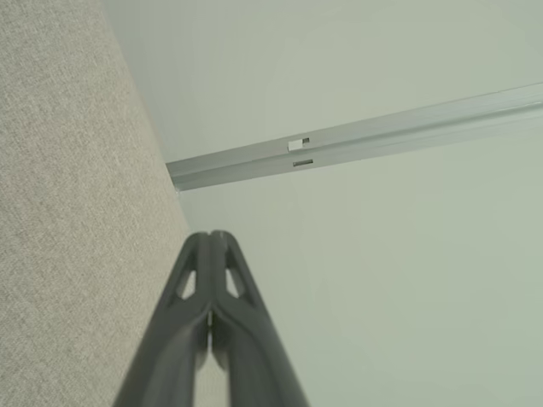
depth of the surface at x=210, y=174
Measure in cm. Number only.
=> 75.4
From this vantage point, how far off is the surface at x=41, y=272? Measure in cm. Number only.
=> 19.1
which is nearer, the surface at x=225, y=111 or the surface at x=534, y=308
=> surface at x=225, y=111
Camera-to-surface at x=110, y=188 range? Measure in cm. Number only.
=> 27.7
